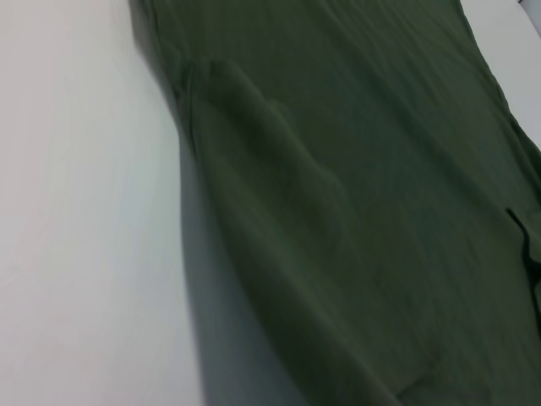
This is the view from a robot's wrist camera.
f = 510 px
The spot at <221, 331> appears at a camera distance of 8.8in.
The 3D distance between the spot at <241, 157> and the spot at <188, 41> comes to 3.1in.
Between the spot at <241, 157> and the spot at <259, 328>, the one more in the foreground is the spot at <259, 328>.
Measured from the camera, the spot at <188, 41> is 11.9in away.
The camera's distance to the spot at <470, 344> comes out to 13.3in.
